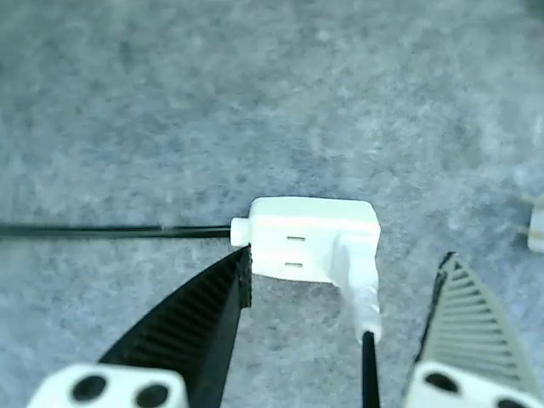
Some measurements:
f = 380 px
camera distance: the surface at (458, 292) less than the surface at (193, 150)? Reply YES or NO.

YES

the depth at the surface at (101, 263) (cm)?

roughly 17.4 cm

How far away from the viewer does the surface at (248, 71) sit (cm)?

roughly 14.0 cm

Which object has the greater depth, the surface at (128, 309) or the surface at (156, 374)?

the surface at (128, 309)

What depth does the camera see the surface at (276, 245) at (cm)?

roughly 14.3 cm

